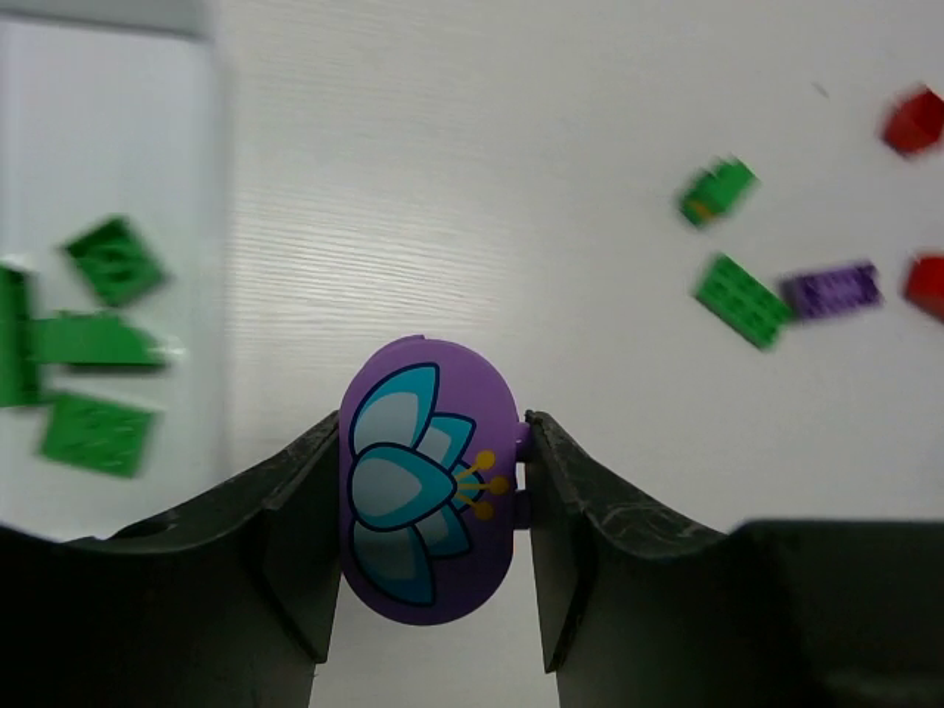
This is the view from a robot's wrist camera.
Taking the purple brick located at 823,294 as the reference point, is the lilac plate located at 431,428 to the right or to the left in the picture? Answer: left
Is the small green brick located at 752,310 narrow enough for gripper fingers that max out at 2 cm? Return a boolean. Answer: false
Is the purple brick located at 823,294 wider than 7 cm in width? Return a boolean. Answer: false
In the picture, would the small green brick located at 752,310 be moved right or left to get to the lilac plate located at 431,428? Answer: left
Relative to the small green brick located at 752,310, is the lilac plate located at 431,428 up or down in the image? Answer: down
